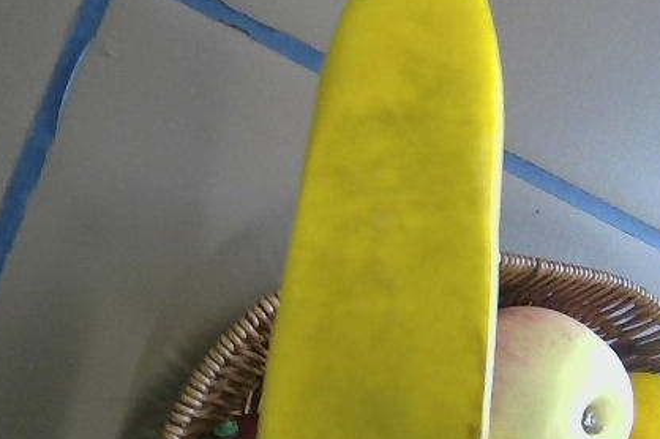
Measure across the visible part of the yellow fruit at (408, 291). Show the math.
Actual size ≈ 3.4 cm
Opposite edges: (283, 284), (495, 296)
Size in the image = √((495 − 283)² + (296 − 284)²) = 212 px
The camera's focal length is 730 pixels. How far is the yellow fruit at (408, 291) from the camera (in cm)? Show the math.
Depth = focal length × actual size ÷ size in the image = 730 × 3.4 ÷ 212 = 11.7 cm
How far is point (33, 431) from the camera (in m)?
0.305
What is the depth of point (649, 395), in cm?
34.9
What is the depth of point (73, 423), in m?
0.310
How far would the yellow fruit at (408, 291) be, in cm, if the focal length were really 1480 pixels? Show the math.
Depth = focal length × actual size ÷ size in the image = 1480 × 3.4 ÷ 212 = 23.7 cm
